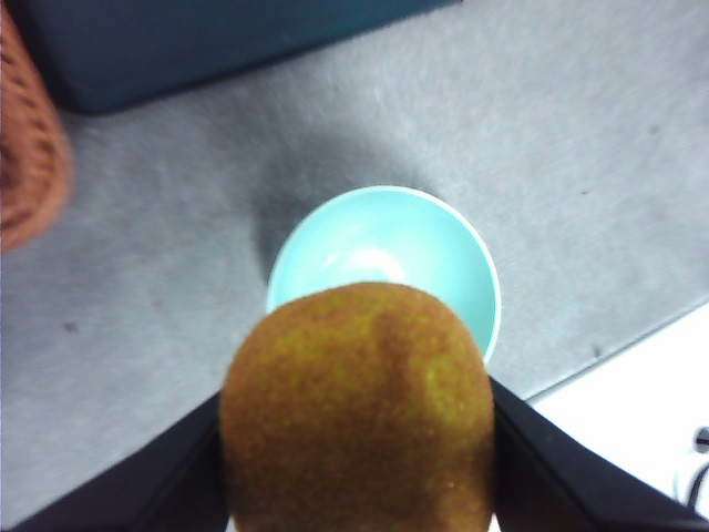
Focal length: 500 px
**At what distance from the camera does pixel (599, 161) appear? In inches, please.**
~13.5 inches

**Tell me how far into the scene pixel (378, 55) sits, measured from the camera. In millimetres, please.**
~310 millimetres

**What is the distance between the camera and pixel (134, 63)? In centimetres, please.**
~27.3 centimetres

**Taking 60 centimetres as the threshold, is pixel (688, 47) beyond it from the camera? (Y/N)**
N

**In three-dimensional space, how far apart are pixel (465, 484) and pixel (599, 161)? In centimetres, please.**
~31.5 centimetres

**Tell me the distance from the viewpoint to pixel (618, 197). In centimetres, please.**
~34.5 centimetres

